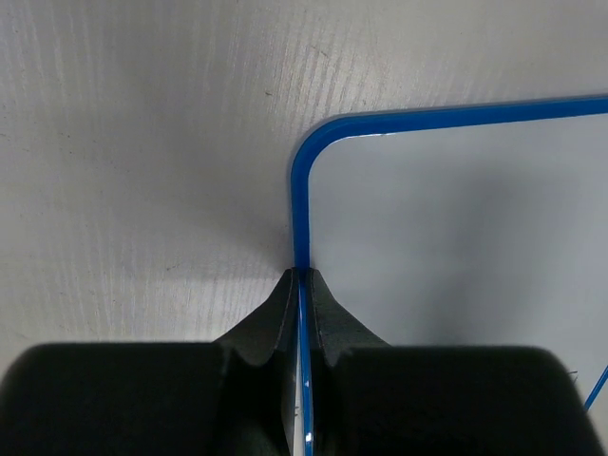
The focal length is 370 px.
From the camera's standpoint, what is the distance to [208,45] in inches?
4.14

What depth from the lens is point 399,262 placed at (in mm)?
159

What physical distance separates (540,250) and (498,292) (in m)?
0.027

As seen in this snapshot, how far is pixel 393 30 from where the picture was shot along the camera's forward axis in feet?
0.372

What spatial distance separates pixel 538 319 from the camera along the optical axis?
19.9 cm

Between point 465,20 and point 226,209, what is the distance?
9.9 centimetres

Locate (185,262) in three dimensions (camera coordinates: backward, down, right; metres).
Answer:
(-0.138, 0.011, -0.045)

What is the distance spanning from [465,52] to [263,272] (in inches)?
4.13

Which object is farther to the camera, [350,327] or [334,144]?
[334,144]

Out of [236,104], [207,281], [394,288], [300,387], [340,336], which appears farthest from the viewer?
[300,387]

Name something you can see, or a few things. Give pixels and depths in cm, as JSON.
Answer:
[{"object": "whiteboard", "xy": [456, 218], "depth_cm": 15.4}]

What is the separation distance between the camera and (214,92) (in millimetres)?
112

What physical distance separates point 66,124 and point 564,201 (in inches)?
7.54

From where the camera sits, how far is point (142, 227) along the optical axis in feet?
0.421

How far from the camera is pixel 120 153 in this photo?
115 mm

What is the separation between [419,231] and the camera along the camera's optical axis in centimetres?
15.3

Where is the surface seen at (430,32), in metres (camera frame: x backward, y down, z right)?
(-0.116, -0.063, 0.039)

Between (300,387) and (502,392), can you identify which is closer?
(502,392)
